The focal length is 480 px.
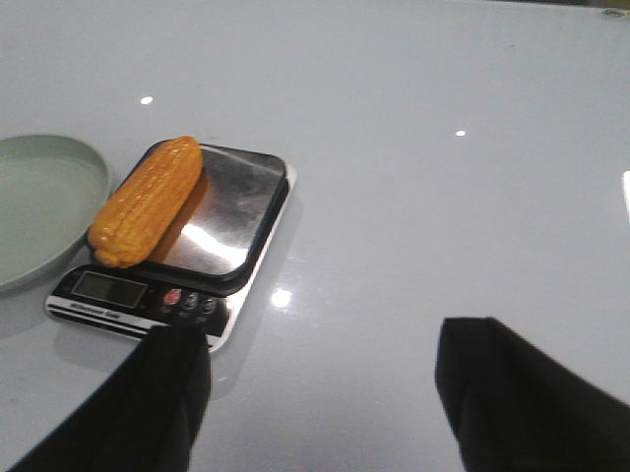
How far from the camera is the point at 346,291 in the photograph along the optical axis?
0.390 m

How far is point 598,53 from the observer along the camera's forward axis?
61.3cm

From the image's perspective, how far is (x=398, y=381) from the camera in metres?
0.339

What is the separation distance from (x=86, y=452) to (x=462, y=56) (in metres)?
0.643

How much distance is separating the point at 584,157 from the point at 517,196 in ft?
0.307

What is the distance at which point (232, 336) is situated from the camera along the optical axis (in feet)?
1.205

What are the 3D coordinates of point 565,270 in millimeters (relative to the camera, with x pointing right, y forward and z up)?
(205, 396, -38)

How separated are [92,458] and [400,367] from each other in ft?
0.982

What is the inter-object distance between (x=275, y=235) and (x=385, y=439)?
191 mm

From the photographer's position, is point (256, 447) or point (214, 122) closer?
point (256, 447)

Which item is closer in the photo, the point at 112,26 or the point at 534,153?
the point at 534,153

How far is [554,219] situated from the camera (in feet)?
1.421

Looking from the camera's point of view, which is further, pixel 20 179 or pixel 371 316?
pixel 20 179

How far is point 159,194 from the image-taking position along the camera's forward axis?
0.369 m

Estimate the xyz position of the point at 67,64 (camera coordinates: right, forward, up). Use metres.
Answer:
(-0.323, 0.646, 0.212)

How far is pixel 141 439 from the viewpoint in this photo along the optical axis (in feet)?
0.244

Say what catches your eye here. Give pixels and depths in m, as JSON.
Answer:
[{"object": "scale", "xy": [188, 295], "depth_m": 0.365}]

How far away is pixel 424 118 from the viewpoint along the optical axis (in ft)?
1.767
